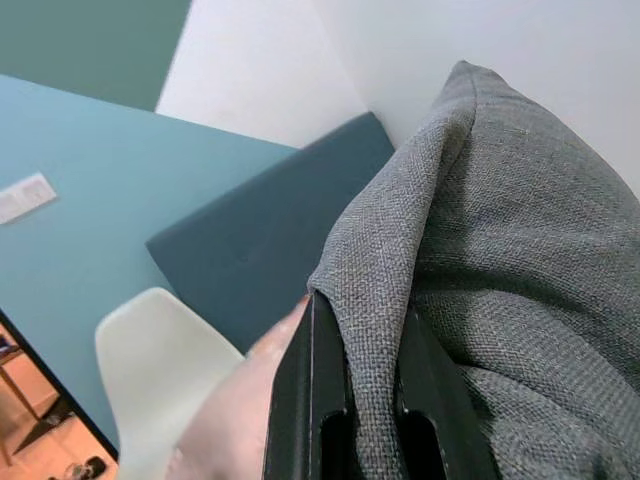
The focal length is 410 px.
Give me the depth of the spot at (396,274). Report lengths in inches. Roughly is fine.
Approximately 3 in.

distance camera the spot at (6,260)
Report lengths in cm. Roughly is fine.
Around 95 cm.

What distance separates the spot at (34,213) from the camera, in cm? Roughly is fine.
The spot at (34,213) sits about 95 cm away.

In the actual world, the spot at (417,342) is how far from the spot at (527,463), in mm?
My estimate is 25 mm.

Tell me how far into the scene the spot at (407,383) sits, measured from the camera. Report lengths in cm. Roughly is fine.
Roughly 7 cm from the viewpoint.

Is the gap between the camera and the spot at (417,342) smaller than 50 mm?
No.

